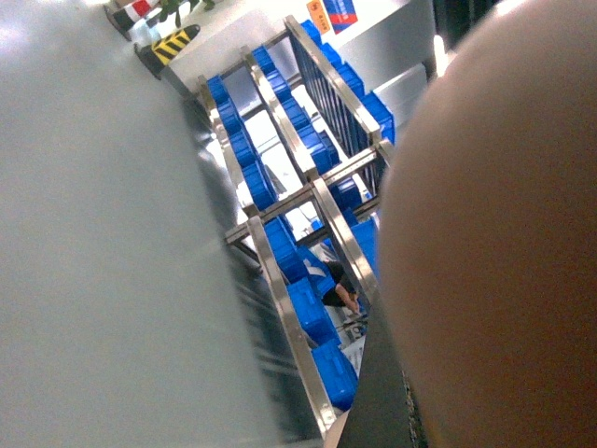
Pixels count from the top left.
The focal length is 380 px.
1. Between pixel (571, 319) and pixel (584, 225), how far is it? Answer in millimeters.
About 11 mm.
2. What depth would a depth sensor at the camera report for pixel (435, 286)? Answer in millimeters.
About 52 mm.
3. How much further from the camera does pixel (402, 371) appear to be than pixel (488, 168)? Answer in millimeters.
About 26 mm.
4. Which has the lower depth value, pixel (584, 225) or pixel (404, 414)?
Pixel (584, 225).
5. Judging from the image, how far is pixel (521, 234) from pixel (435, 286)? Answer in millimeters.
About 13 mm.
6. Give the depth of pixel (571, 319) relative to the camera. Answer in millimeters.
About 42 mm.
7. So how far away from us is pixel (521, 234) in this picture? Answer in millimeters.
About 44 mm.
8. Distance from pixel (402, 371) to pixel (488, 168)? Answer in millimeters.
About 44 mm.
